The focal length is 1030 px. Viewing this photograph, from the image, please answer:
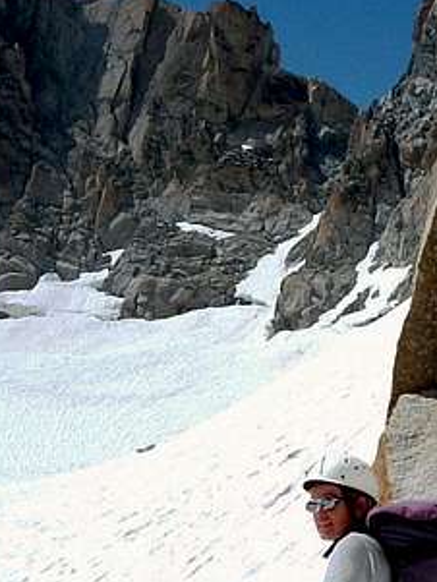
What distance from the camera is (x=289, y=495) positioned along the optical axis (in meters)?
15.4

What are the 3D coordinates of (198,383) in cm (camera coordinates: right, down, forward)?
(-140, 648, 7121)

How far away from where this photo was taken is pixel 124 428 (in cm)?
5747

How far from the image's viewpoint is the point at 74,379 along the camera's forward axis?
75304 millimetres

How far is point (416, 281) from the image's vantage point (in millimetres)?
8941

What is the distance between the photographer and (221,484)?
17.9 meters

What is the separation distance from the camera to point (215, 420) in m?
26.2

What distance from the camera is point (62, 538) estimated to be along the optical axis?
770 inches

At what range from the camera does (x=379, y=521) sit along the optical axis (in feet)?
13.7

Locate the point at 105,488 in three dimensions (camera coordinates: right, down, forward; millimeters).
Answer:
(-2544, 4446, 22993)

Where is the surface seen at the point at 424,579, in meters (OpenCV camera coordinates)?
(0.83, 1.16, 4.03)

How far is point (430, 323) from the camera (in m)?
8.86
